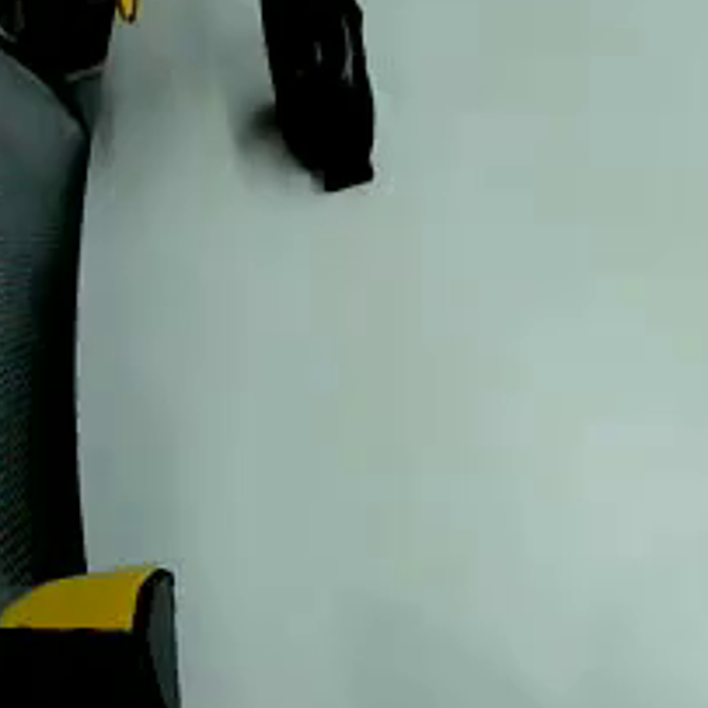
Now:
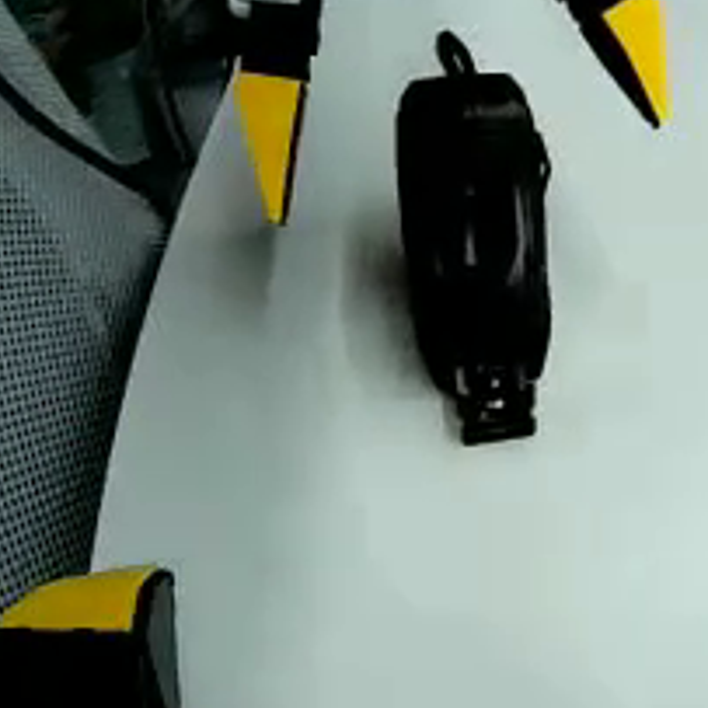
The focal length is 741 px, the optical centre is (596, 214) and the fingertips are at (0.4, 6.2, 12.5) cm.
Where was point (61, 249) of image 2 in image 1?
[18, 138]
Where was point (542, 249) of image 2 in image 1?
[364, 54]
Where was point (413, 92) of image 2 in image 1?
out of view
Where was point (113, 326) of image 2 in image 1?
[60, 201]
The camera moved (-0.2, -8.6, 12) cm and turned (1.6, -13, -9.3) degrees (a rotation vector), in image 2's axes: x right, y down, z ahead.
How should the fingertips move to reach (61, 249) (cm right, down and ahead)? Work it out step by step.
Match in image 1: (18, 138)
Lens distortion: too large to triangulate
Depth by eye ≈ 24.6 cm
Right of the camera ≈ -21.9 cm
Down from the camera ≈ 1.4 cm
From the fingertips = (right, down, depth) − fingertips = (-21.9, 1.4, 24.6) − (0.4, 6.2, 12.5) = (-22.3, -4.8, 12.1) cm
Between the fingers? no
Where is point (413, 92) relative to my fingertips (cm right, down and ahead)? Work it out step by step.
Match in image 1: out of view, so can't triangulate
Depth by eye ≈ 23.5 cm
Right of the camera ≈ -6.0 cm
Down from the camera ≈ -4.0 cm
From the fingertips = (right, down, depth) − fingertips = (-6.0, -4.0, 23.5) − (0.4, 6.2, 12.5) = (-6.4, -10.2, 11.0) cm
Between the fingers? no
